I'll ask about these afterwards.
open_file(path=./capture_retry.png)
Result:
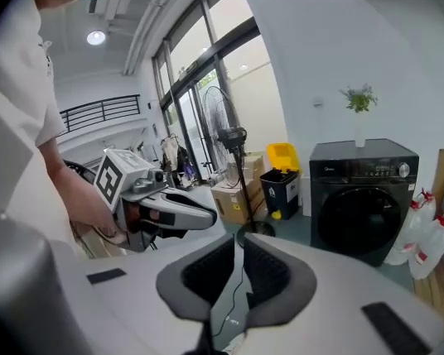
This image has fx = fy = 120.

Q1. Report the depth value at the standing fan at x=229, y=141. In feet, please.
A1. 2.9 ft

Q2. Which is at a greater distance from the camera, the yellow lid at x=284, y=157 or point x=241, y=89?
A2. Point x=241, y=89

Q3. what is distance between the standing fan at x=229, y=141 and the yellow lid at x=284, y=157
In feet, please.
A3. 2.6 ft

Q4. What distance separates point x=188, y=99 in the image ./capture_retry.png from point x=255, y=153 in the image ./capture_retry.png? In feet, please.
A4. 6.7 ft

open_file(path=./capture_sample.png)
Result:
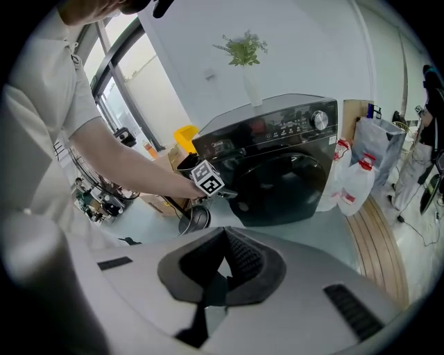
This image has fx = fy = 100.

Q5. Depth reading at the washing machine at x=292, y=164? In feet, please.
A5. 1.2 ft

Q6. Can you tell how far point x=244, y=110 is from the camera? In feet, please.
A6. 1.5 ft

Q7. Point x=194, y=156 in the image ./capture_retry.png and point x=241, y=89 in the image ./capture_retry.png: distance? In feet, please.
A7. 6.8 ft

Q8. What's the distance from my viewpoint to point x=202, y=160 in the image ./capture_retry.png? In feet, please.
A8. 10.4 ft

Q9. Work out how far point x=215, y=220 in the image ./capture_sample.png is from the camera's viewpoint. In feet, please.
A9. 3.5 ft

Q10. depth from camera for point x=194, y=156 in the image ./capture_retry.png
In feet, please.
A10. 10.7 ft

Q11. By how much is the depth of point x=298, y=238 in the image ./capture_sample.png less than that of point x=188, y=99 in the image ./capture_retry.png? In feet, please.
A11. 6.5 ft

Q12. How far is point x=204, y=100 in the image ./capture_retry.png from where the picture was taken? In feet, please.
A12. 7.5 ft

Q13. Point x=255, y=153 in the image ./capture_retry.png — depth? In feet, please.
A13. 6.3 ft

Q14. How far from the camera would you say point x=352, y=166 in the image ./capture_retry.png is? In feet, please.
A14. 1.3 ft

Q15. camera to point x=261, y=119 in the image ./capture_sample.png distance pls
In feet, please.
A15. 1.0 ft

